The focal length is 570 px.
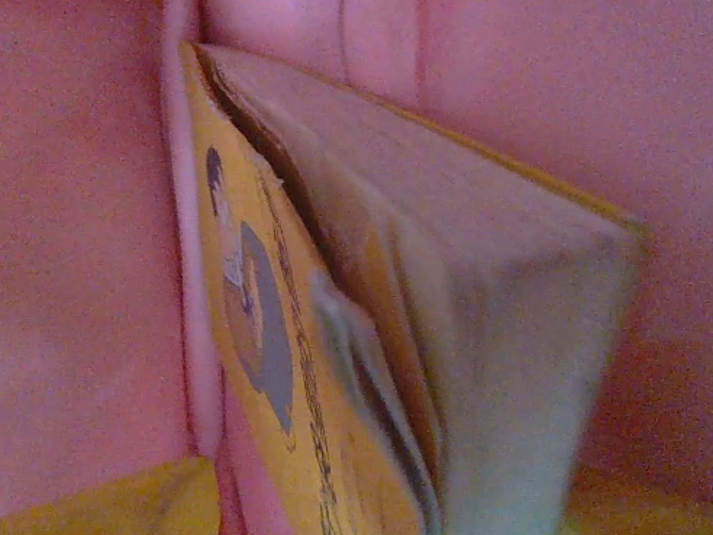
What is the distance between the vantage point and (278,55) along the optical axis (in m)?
0.132

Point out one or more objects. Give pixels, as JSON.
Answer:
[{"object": "thin yellow paperback book", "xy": [389, 357]}]

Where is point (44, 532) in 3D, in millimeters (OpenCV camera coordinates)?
(-39, 33, 69)

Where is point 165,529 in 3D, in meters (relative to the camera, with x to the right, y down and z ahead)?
(-0.024, 0.033, 0.070)

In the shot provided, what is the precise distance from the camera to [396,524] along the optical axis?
0.234 feet

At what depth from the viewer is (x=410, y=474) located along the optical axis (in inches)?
2.60

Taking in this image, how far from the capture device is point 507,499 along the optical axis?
2.67 inches

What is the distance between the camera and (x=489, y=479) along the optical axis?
66 mm

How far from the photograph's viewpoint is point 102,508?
2.86 inches

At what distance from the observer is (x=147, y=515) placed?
0.070 metres

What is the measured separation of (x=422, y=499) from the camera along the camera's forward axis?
2.56 inches
